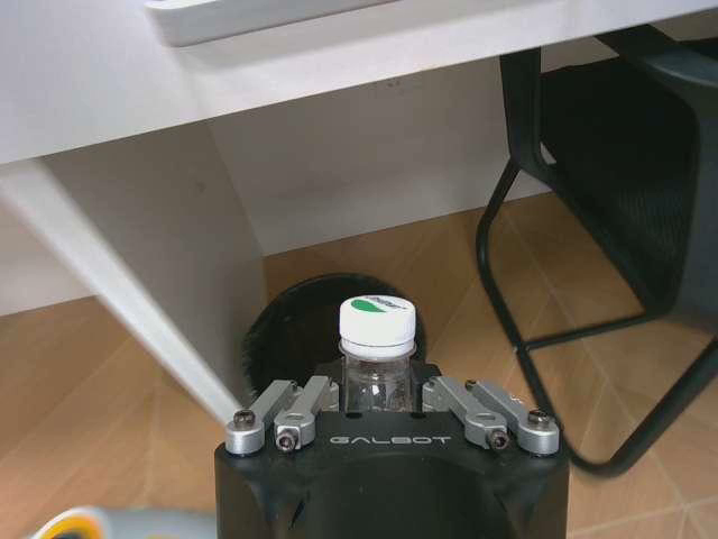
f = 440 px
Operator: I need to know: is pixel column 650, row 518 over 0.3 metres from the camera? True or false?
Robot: true
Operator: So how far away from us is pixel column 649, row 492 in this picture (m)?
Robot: Its depth is about 0.659 metres.
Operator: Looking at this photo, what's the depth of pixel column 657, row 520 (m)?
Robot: The camera is 0.633 metres from pixel column 657, row 520.
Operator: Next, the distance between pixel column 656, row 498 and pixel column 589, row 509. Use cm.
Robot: They're about 10.1 centimetres apart.
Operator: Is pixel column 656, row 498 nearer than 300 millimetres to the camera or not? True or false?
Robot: false
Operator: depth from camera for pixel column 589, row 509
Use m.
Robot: Close to 0.653 metres.
